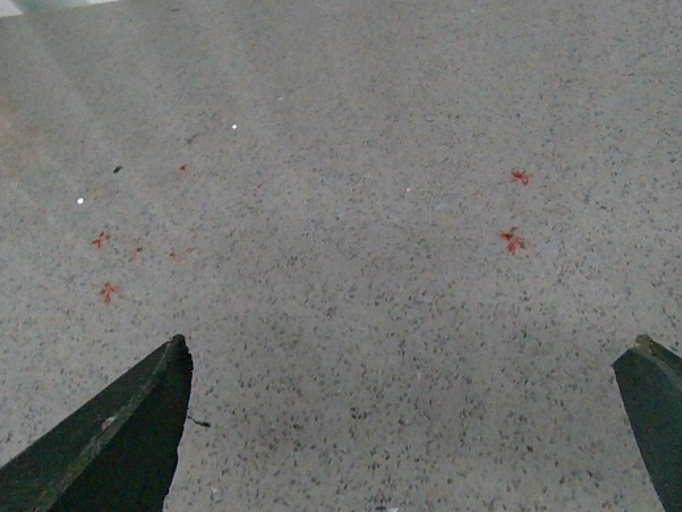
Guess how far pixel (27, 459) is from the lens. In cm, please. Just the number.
6.8
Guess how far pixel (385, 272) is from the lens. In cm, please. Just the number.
29.6
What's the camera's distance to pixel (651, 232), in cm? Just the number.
26.5
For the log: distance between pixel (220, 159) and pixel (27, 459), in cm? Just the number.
35.1
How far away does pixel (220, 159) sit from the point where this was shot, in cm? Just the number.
40.1
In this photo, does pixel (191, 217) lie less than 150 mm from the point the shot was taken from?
No.
